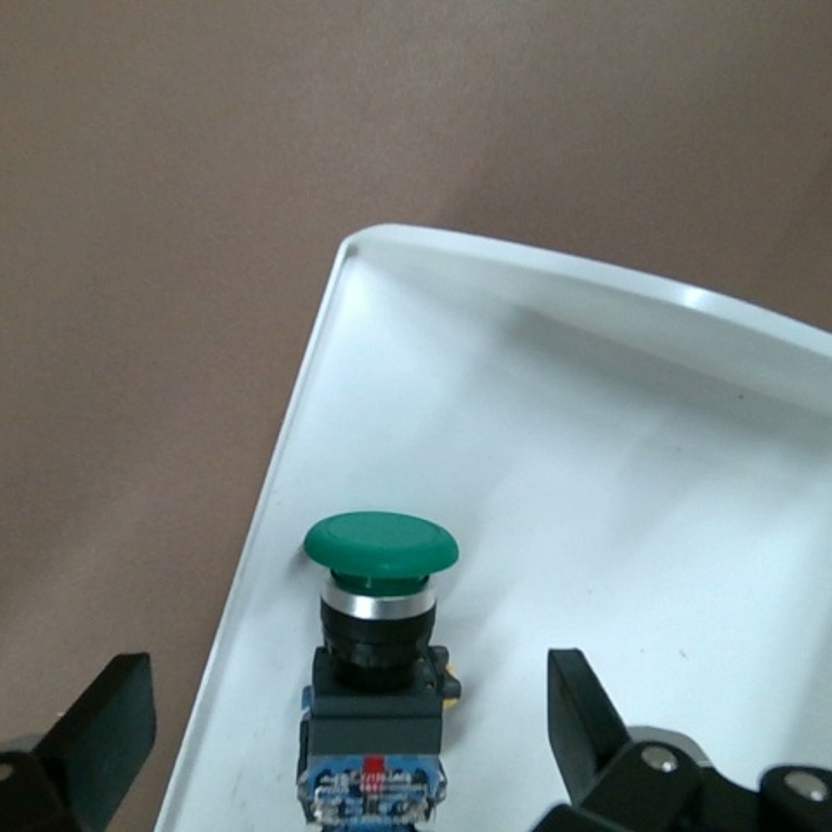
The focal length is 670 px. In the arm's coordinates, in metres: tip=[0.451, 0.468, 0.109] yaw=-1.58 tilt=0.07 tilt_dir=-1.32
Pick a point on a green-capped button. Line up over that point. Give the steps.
Green-capped button: pixel (380, 553)
Spot straight below the gripper: (349, 626)
Error right in the picture ≈ 0.009 m
Error up in the picture ≈ 0.020 m
Picture right, in the arm's axes = (cos(yaw), sin(yaw)) = (cos(-1.58), sin(-1.58)) = (-0.009, -1.000)
Picture up, in the arm's axes = (-sin(yaw), cos(yaw)) = (1.000, -0.009)
Move = error right × picture right + error up × picture up = 0.009 × (-0.009, -1.000) + 0.020 × (1.000, -0.009) = (0.020, -0.009) m
Goal = tip + move = (0.451, 0.468) + (0.020, -0.009) = (0.471, 0.459) m
Length of the move = √(0.020² + (-0.009)²) = 0.022 m
Lined up before moving (within 0.02 m)? 0.022 ≥ 0.02, so no
